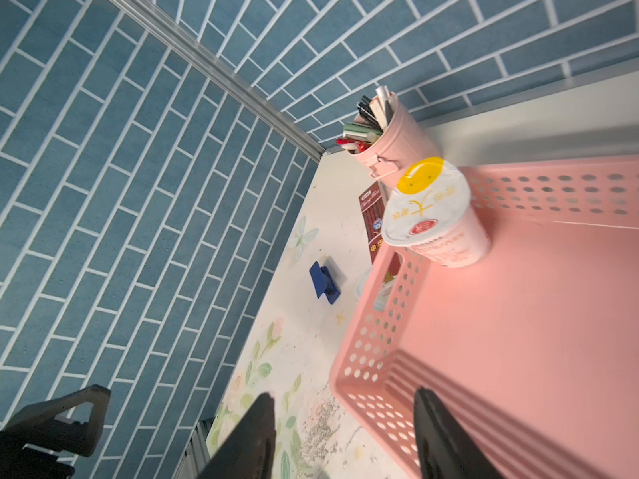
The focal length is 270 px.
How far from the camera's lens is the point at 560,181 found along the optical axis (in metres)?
0.211

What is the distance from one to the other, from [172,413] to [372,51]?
32.31 inches

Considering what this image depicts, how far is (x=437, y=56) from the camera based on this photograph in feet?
1.259

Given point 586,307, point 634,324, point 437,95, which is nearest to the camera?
point 634,324

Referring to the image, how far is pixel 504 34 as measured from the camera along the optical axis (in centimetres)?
32.3

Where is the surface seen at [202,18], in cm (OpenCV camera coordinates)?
(-21.7, -38.4, 53.2)

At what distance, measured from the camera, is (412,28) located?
36.7cm

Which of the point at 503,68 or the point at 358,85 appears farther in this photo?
the point at 358,85

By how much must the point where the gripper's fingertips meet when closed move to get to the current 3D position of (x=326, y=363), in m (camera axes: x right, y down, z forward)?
(0.006, 0.130, 0.330)

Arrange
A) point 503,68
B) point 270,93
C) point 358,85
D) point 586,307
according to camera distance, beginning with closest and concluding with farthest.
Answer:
point 586,307, point 503,68, point 358,85, point 270,93

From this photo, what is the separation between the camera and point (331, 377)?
0.959 feet

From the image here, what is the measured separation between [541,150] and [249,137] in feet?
1.992

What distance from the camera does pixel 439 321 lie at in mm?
307

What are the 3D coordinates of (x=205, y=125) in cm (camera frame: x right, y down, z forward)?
(-25.9, -24.4, 64.8)

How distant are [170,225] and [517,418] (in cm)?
66.7

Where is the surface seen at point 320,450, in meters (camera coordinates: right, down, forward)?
(0.003, 0.276, 0.368)

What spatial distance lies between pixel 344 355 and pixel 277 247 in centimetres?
49.9

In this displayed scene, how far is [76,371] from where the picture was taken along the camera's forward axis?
557 mm

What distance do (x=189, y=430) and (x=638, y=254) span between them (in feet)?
2.829

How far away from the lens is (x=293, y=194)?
0.774m

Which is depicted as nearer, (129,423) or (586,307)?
(586,307)

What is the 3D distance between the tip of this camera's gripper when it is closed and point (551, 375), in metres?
0.230

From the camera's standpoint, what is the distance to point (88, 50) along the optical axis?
539 millimetres

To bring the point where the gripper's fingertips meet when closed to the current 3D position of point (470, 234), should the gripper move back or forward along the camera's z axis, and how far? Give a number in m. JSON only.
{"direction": "forward", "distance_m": 0.161}

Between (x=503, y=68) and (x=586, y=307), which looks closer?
(x=586, y=307)

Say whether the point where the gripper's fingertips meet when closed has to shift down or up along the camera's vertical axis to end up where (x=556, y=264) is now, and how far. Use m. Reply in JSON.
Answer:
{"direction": "up", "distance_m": 0.032}

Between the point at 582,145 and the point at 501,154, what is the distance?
0.081 metres
